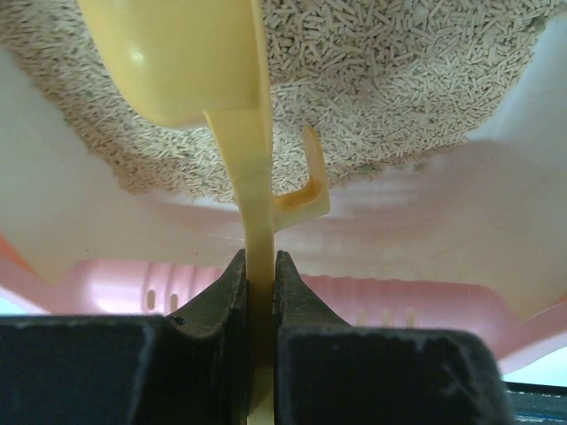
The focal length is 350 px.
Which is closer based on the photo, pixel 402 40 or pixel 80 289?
pixel 402 40

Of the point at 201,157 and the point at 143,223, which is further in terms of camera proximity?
the point at 143,223

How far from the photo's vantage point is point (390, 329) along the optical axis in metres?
0.035

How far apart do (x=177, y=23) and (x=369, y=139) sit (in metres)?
0.131

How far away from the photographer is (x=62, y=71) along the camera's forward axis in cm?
15.3

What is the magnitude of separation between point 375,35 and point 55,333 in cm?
13.8

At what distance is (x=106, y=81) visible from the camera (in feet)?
0.506

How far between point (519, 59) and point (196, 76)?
156 mm

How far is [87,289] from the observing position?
175 millimetres

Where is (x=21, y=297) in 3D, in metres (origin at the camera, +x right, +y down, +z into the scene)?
(-0.109, 0.034, 0.143)

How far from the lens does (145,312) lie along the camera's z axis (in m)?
0.183

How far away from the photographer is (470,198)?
21.2 centimetres

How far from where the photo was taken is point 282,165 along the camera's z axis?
0.193 meters

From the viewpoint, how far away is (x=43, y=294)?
0.156 metres

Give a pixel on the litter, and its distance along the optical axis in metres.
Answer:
(390, 80), 0.147 metres

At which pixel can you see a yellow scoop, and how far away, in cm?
[190, 57], 6.5 cm

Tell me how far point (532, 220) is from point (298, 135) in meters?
0.129

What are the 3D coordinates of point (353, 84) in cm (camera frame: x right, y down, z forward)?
(3.0, -5.5, 14.6)
